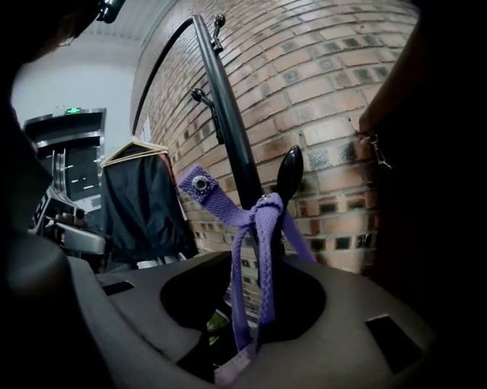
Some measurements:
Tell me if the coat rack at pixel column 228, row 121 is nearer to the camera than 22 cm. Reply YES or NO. YES
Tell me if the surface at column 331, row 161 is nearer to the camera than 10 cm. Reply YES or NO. NO
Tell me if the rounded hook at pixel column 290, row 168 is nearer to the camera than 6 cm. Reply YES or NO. NO
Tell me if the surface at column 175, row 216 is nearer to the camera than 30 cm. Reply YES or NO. NO
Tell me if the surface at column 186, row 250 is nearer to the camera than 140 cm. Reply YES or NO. YES
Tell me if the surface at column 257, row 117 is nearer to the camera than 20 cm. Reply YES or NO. NO
